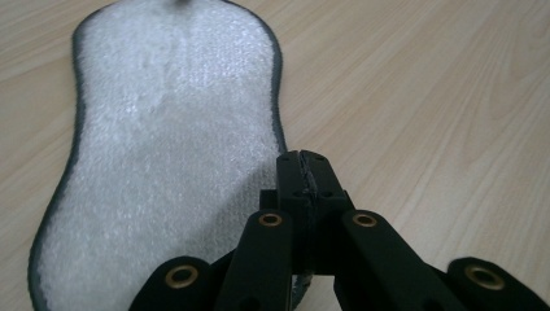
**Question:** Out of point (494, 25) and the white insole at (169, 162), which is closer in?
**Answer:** The white insole at (169, 162)

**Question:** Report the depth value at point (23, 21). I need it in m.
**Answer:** About 0.146 m

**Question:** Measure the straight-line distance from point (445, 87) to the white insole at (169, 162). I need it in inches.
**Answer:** About 6.4 in

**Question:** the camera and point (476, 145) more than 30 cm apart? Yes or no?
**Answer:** No

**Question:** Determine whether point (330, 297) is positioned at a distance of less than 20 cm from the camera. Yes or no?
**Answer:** Yes

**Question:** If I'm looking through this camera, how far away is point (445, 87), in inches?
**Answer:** About 6.7 in

